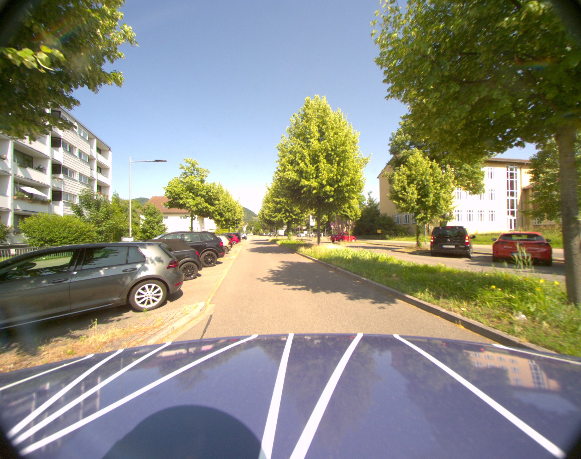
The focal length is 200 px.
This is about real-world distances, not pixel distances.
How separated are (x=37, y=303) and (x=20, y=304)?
0.55 feet

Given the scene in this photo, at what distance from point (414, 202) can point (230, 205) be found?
57.3 feet

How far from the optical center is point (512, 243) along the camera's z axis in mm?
8796

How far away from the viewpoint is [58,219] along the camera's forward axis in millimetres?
13734

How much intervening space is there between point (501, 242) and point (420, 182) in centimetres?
663

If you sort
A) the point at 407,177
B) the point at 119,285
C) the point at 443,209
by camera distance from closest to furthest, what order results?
1. the point at 119,285
2. the point at 443,209
3. the point at 407,177

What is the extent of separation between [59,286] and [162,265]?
1.49 meters

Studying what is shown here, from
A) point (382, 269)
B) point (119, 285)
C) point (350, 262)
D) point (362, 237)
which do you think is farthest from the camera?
point (362, 237)

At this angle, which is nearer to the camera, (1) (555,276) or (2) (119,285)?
(2) (119,285)

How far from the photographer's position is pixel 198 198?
11.8m

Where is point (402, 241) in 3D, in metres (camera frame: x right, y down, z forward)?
(14.37, 1.28, 26.51)

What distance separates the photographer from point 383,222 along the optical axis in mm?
32966

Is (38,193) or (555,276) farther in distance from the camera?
(38,193)

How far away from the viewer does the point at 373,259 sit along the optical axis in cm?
885

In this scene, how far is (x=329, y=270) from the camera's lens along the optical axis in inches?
316

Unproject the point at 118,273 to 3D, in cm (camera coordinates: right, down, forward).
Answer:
(-333, 80, 392)

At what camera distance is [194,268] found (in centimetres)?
713

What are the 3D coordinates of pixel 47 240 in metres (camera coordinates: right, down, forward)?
(-15.58, 0.56, 13.00)

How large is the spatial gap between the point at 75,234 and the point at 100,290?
15.4 meters

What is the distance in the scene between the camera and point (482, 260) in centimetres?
1077

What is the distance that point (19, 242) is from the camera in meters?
15.8

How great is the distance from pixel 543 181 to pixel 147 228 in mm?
50511
